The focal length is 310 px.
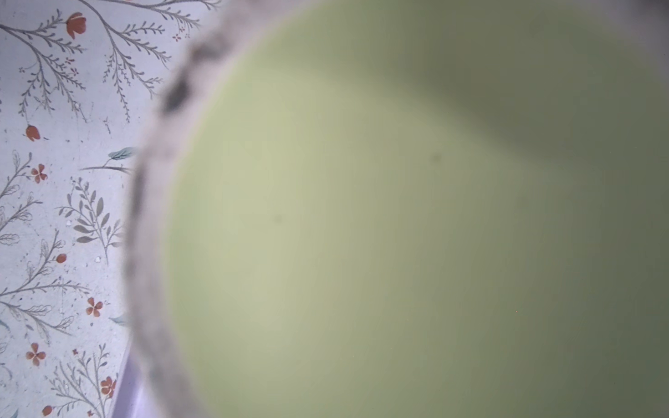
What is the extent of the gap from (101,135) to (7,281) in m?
0.119

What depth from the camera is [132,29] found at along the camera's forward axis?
0.661 feet

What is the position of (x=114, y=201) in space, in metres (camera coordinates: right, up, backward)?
(-0.144, 0.005, -0.211)

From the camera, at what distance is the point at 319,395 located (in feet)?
0.276

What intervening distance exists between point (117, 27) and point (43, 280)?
6.57 inches

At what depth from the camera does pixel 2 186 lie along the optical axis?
0.225 metres

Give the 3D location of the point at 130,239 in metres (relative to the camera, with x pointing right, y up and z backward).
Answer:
(-0.132, -0.018, -0.210)

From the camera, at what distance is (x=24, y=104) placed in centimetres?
21.9

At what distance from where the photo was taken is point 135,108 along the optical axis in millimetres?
204

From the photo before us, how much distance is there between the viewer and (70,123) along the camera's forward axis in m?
0.213

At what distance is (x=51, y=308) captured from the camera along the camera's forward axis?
223 mm

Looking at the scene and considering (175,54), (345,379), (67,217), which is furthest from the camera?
(67,217)

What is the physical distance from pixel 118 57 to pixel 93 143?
56 mm

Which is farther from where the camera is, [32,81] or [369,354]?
[32,81]

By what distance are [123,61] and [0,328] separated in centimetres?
19.3

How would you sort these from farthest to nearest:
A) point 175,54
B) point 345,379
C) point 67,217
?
point 67,217 → point 175,54 → point 345,379

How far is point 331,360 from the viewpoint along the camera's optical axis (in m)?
0.083

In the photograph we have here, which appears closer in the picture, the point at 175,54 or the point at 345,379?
the point at 345,379

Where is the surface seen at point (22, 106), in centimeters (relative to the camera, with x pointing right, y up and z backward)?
(-21.3, 6.7, -21.9)

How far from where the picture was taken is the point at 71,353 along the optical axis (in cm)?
22.2

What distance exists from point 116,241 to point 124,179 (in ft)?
0.125

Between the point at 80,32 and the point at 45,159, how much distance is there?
0.084m
